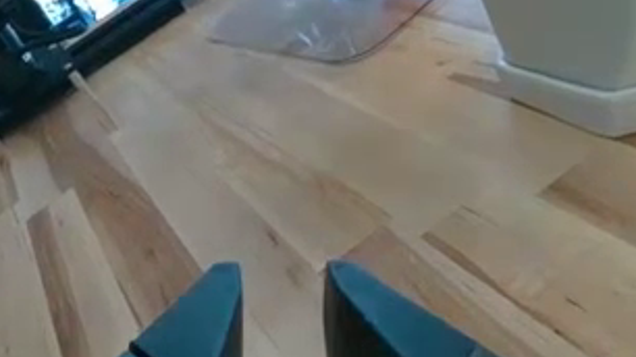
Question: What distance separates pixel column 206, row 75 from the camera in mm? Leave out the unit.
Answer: 563

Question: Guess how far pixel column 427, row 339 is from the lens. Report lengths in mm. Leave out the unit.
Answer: 80

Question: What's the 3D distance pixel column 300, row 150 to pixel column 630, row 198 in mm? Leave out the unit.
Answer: 186

